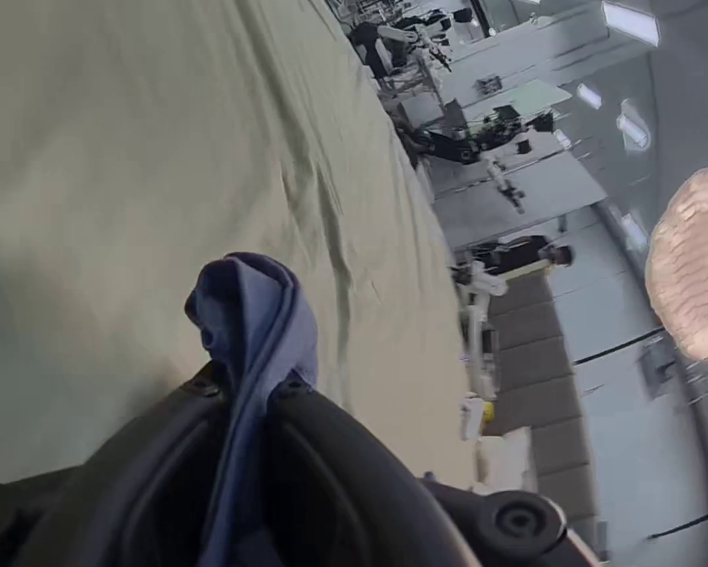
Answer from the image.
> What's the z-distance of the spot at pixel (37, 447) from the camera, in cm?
10.0
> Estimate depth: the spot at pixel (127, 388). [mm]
146
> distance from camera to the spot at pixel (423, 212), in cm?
111.8
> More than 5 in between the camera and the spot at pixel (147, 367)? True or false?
true
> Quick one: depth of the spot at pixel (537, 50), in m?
4.889
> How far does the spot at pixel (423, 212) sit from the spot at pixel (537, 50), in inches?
227.0
